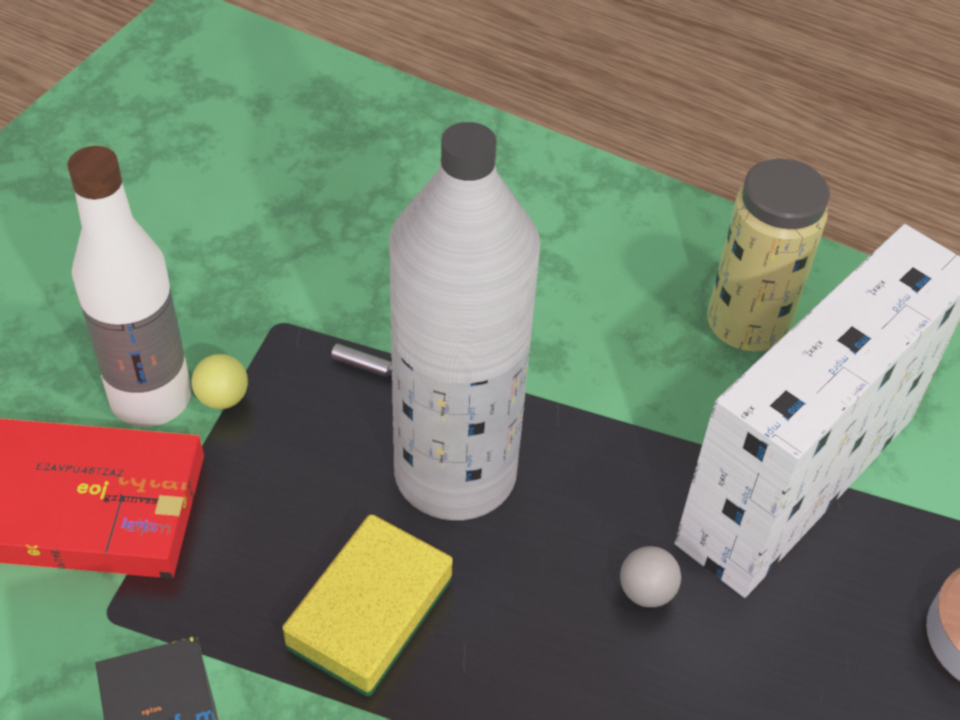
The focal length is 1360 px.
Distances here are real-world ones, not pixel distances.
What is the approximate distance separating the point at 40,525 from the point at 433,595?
265mm

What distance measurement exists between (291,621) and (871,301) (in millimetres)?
421

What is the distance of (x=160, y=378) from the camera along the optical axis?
0.95 m

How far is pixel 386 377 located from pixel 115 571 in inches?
9.62

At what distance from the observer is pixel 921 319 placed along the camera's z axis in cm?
85.7

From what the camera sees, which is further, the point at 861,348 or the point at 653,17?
the point at 653,17

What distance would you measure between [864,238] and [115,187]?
5.928 ft

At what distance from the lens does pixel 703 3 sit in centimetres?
280.5

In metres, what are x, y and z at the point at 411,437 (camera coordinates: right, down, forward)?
(-0.045, 0.051, 0.888)

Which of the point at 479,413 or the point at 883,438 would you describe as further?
the point at 883,438

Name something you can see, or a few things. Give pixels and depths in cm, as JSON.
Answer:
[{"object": "box", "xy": [819, 408], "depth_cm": 80.9}, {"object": "sponge", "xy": [368, 604], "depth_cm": 86.8}]

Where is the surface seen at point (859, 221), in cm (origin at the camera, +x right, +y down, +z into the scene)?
(67.6, -24.7, 241.9)

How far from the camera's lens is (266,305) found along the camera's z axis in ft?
3.48

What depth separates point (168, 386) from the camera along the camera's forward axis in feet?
3.16

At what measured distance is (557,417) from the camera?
100.3cm

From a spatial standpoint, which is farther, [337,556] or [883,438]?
[883,438]

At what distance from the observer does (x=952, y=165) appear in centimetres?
252.1

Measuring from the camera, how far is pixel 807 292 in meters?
1.09
